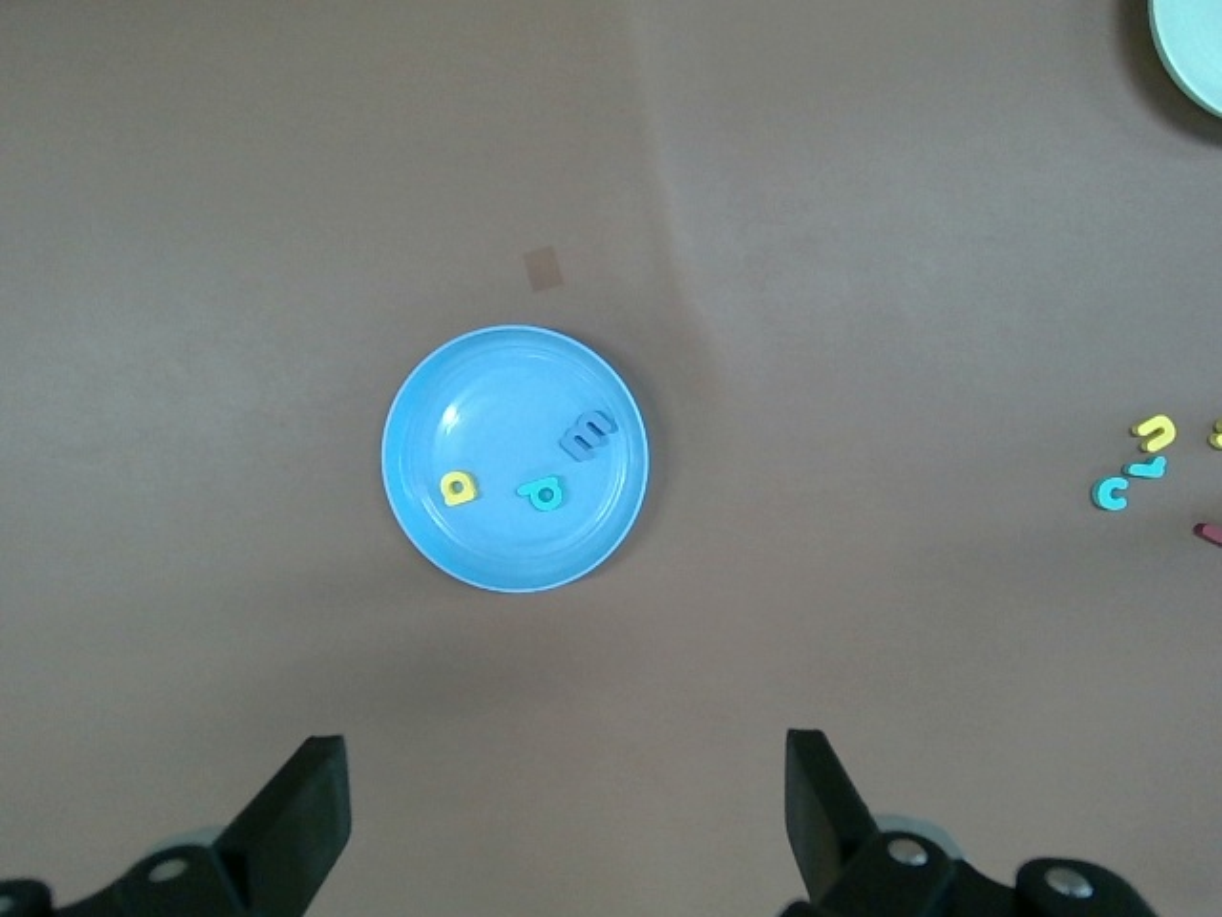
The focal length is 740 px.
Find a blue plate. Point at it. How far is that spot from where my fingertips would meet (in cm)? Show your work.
Where the fingertips would meet: at (570, 746), depth ≈ 16.4 cm
Blue plate: at (516, 447), depth ≈ 56.6 cm
Forward = object depth − fingertip depth = 56.6 − 16.4 = 40.2 cm
Right of the fingertips ≈ -6.6 cm
Down from the fingertips ≈ -7.7 cm
Total distance = √(forward² + right² + down²) = √(40.2² + (-6.6)² + (-7.7)²) = 41.5 cm
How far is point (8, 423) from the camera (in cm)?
58.3
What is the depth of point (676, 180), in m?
0.54
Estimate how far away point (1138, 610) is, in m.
0.56
